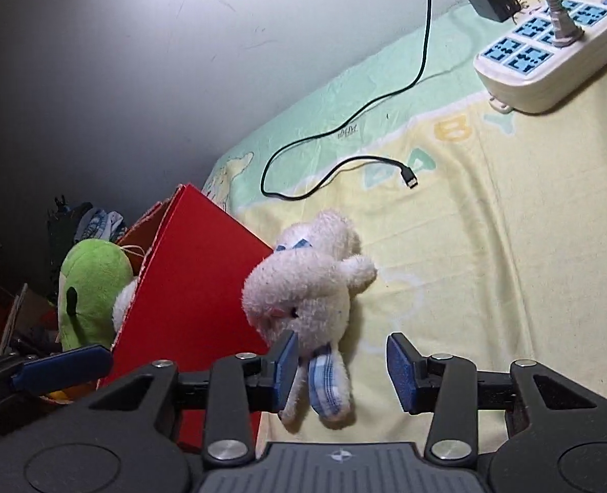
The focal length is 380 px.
- Estimate the camera's range to the pale plush rabbit @ column 302, row 292.
- 0.243 meters
- What depth would a depth sensor at the camera report for the spot at pixel column 355, row 354?
- 0.254 meters
- Now find how far the pale plush rabbit @ column 302, row 292 is from the spot at pixel column 489, row 118.
- 0.217 meters
